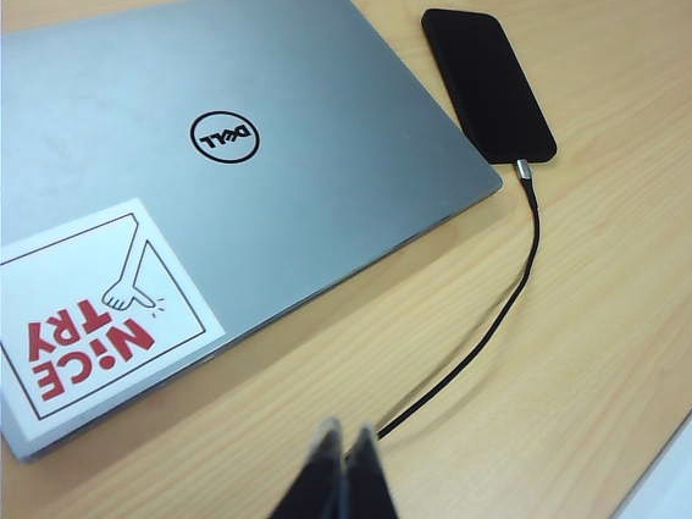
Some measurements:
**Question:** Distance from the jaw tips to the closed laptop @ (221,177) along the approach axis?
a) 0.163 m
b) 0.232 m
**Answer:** b

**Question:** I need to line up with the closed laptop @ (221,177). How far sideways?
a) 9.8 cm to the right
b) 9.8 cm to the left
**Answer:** b

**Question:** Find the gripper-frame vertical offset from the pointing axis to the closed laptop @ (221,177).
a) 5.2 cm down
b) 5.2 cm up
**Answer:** a

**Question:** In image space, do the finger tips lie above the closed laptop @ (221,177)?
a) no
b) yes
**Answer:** a

